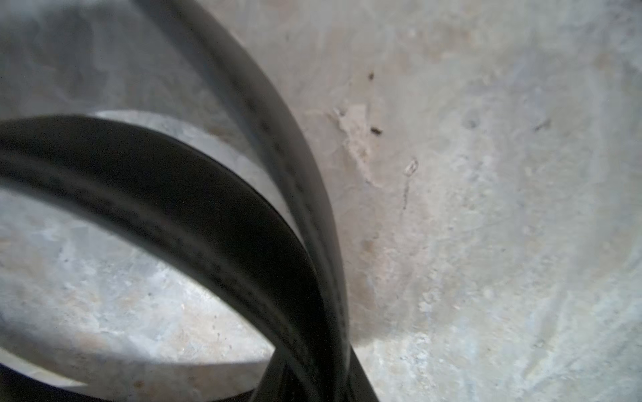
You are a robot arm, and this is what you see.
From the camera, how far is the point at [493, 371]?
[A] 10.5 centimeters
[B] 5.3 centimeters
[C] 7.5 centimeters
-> [A]
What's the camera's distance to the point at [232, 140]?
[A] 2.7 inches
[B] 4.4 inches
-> [A]
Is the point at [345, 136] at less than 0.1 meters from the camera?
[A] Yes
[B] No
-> [A]
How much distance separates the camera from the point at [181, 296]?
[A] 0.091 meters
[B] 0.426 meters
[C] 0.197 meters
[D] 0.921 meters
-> [A]
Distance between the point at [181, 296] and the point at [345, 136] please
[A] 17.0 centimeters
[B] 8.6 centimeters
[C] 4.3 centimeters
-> [B]
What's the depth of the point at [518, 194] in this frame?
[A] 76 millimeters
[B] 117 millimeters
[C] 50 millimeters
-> [A]
